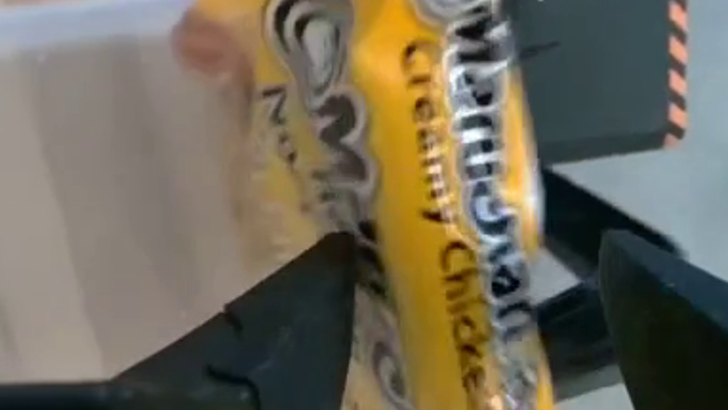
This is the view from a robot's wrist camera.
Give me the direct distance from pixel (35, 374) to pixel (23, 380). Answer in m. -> 0.004
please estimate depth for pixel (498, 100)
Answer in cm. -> 9.6
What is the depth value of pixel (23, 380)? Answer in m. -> 0.206
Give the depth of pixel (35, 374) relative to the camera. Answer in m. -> 0.206
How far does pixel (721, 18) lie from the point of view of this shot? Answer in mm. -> 1122
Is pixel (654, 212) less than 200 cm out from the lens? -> Yep
